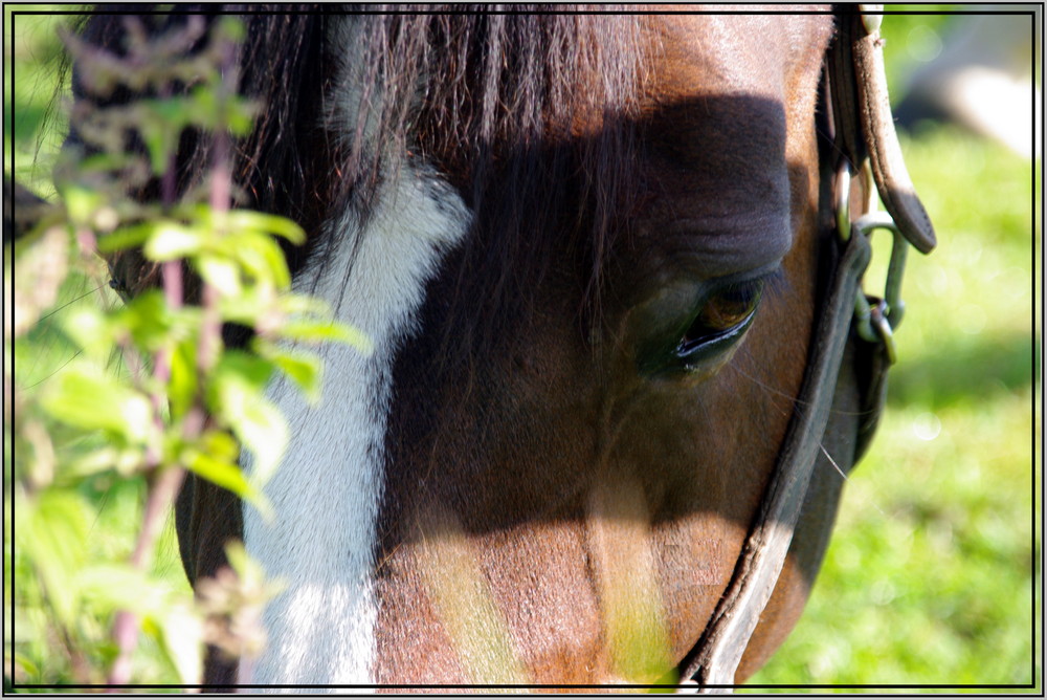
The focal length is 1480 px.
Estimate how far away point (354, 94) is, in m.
0.428
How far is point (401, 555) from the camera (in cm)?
42.4
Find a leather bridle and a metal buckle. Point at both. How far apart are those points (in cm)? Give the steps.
Leather bridle: pixel (832, 325), depth ≈ 53.0 cm
Metal buckle: pixel (869, 306), depth ≈ 57.8 cm
Gap in the image plane ≈ 2.6 cm
Depth gap = 57.8 - 53.0 = 4.8 cm
Straight-line distance = √(gap in the image plane² + depth gap²) = √(2.6² + 4.8²) = 5.5 cm
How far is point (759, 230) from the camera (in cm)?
44.9
